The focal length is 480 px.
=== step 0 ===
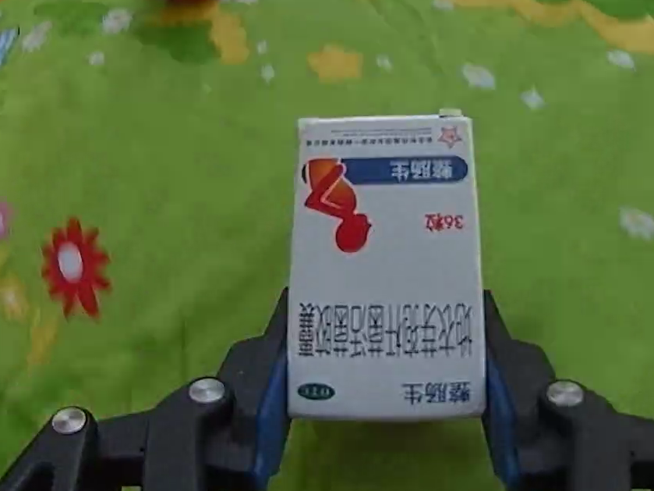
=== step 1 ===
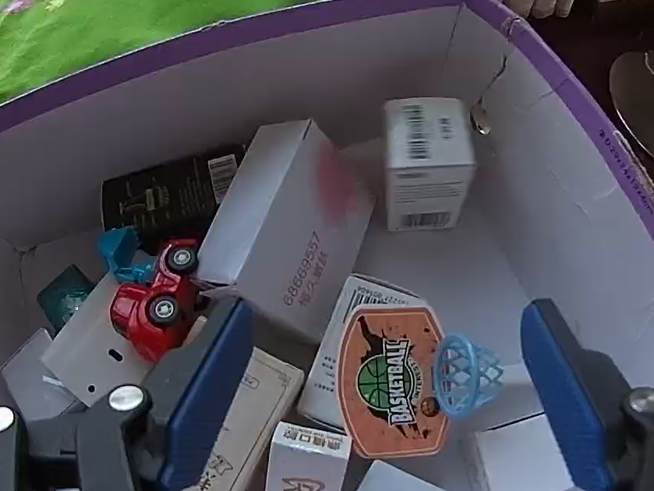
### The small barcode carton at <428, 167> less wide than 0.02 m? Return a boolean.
false

